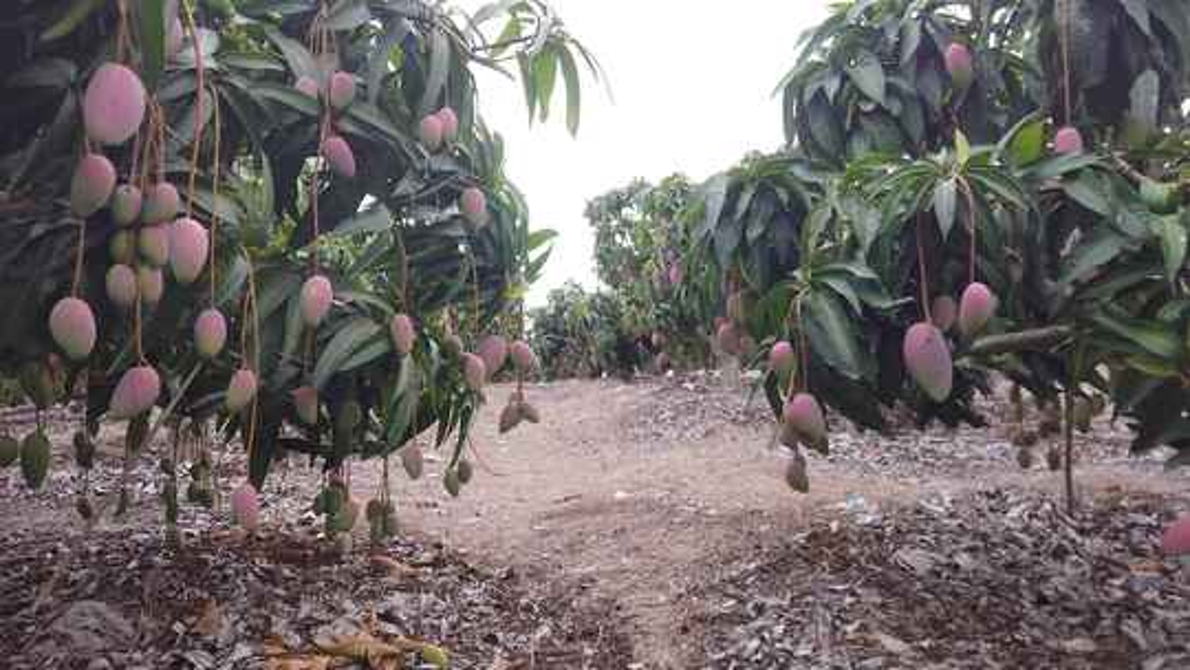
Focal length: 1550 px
- depth at the tree branch at column 1021, row 340: 2.71 m.
- depth reading for the spot at column 948, row 243: 2.91 m.
- range to the red-blushed mango at column 113, row 104: 2.15 m.
- the spot at column 184, row 111 distance from lens: 2.64 m.
